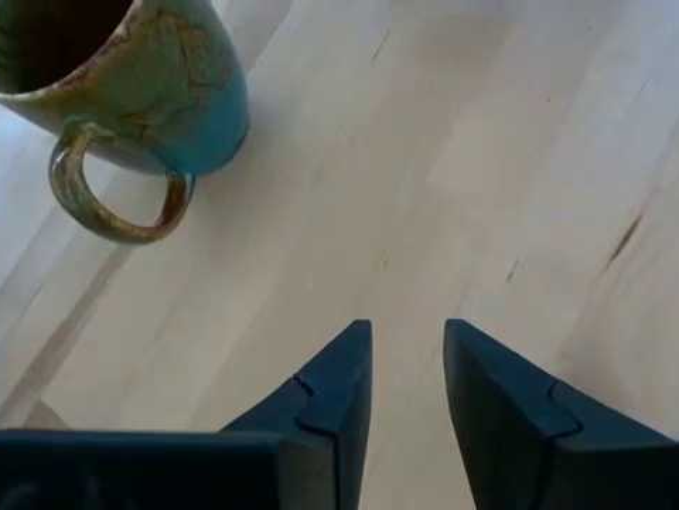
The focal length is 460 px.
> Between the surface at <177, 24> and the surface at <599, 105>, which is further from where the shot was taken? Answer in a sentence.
Comparing how far the surface at <599, 105> and the surface at <177, 24> are from the camera, the farther is the surface at <599, 105>.
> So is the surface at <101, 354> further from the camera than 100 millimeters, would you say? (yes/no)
Yes.
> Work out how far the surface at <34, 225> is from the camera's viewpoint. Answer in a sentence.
Judging by eye, the surface at <34, 225> is 312 millimeters from the camera.
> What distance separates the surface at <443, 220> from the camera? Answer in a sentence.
The range from the camera to the surface at <443, 220> is 233 millimeters.
